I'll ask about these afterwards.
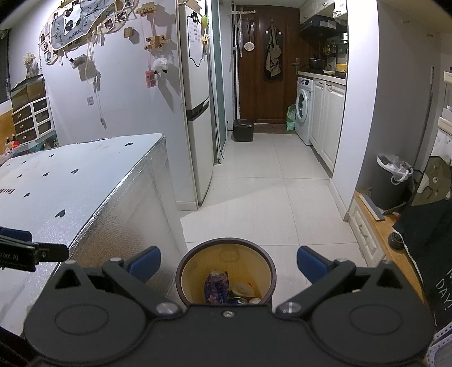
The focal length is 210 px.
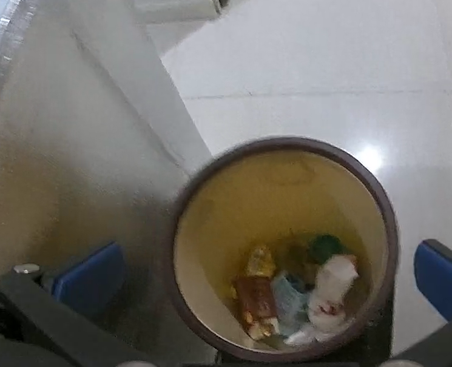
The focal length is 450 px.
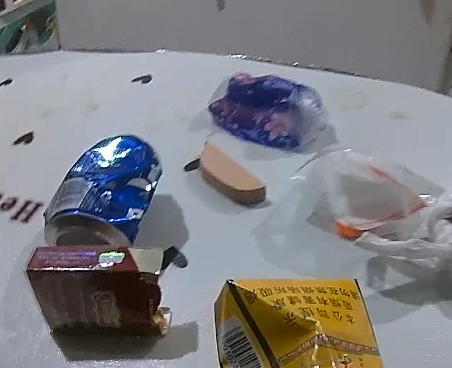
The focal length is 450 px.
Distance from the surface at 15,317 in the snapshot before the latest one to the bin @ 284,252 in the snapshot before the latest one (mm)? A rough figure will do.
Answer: 626 mm.
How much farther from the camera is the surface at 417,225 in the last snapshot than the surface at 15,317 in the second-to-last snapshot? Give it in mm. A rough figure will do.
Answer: 236 mm.
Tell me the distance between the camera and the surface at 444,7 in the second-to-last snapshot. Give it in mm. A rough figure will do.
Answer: 1144 mm.
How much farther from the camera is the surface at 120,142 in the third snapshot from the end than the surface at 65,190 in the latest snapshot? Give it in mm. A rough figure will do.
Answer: 294 mm.
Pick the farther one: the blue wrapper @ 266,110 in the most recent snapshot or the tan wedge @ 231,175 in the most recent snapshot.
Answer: The blue wrapper.
